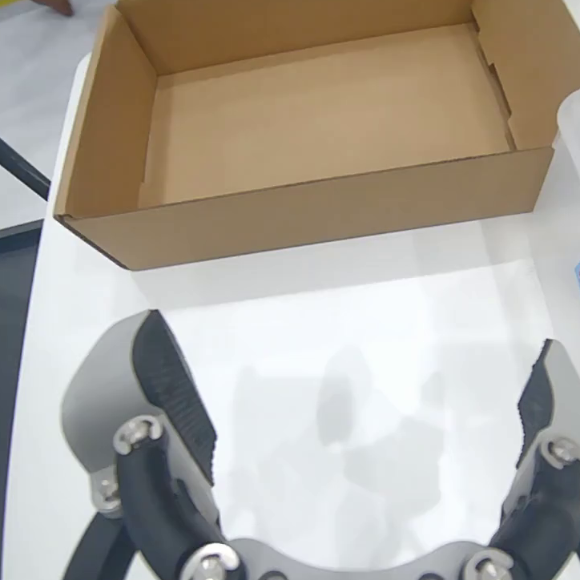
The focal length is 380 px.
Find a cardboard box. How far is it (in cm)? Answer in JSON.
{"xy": [370, 71], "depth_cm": 31.6}
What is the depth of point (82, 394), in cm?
8.5
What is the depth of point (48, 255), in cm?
28.6
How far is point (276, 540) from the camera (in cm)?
20.9
